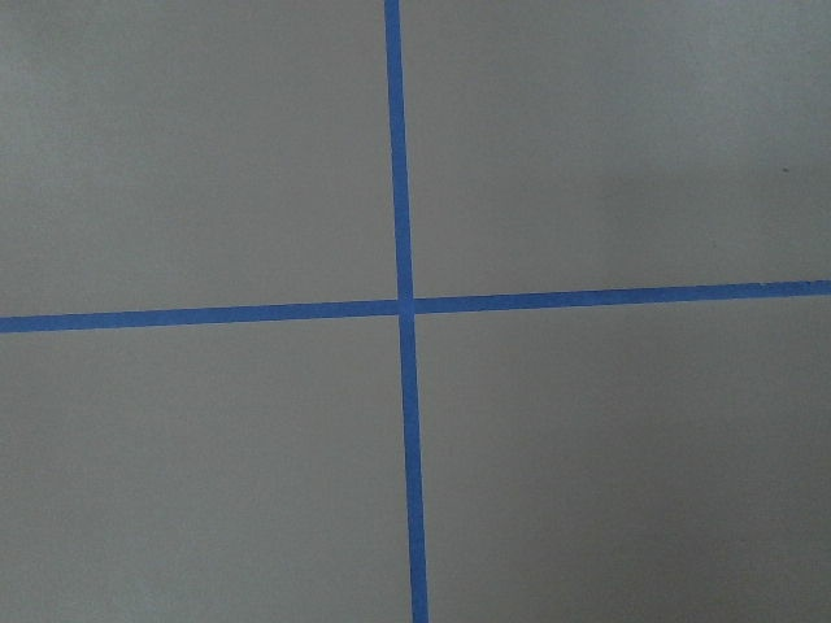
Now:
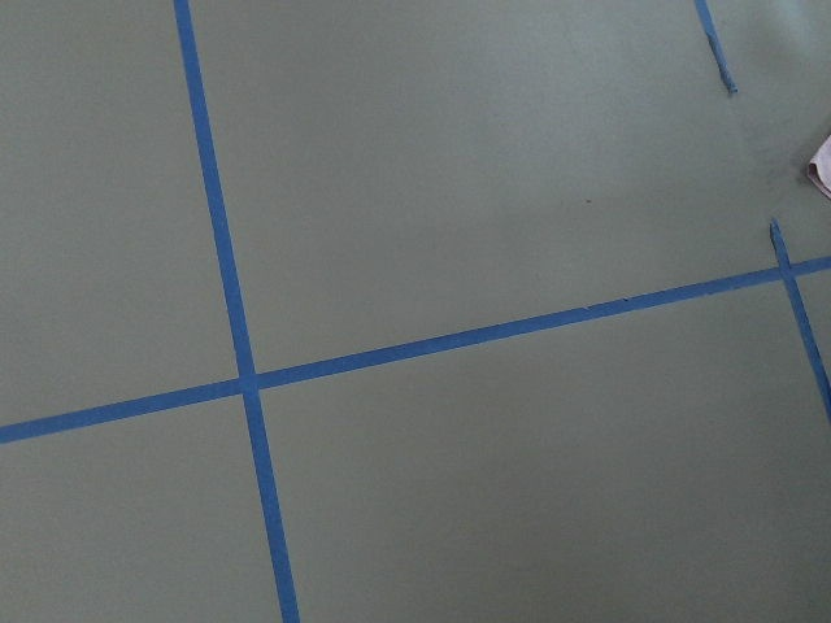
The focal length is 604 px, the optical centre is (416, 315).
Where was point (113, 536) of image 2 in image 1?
[268, 425]
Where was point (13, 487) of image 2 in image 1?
[188, 365]
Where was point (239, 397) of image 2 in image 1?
[395, 318]
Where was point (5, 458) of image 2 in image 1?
[184, 338]
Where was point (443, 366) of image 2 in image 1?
[599, 321]
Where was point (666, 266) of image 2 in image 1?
out of view
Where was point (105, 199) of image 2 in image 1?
[296, 108]
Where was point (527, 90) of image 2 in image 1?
[738, 39]
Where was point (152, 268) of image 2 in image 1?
[331, 181]
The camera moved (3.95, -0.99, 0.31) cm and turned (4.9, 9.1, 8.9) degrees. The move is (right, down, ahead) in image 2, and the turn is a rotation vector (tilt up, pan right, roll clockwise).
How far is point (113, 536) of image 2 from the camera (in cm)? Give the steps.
Match in image 1: (268, 425)
Lens distortion: small
Corrected for the turn = (268, 425) rotated by (-4.9, -9.1, -8.9) degrees = (182, 518)
Disparity in x = 182 − 113 = 69 px
Pixels from centre = 182 − 416 = -234 px
Depth = (focal length × move right − pixels from centre × move ahead) ÷ disparity = (604 × 3.95 − (-234) × 0.31) ÷ 69 = (2385.8 − (-72.54)) ÷ 69 = 2458.34 ÷ 69 = 35.6 cm
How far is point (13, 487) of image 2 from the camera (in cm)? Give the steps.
Match in image 1: (188, 365)
Lens distortion: small
Corrected for the turn = (188, 365) rotated by (-4.9, -9.1, -8.9) degrees = (83, 469)
Disparity in x = 83 − 13 = 70 px
Pixels from centre = 83 − 416 = -333 px
Depth = (focal length × move right − pixels from centre × move ahead) ÷ disparity = (604 × 3.95 − (-333) × 0.31) ÷ 70 = (2385.8 − (-103.23)) ÷ 70 = 2489.03 ÷ 70 = 35.6 cm
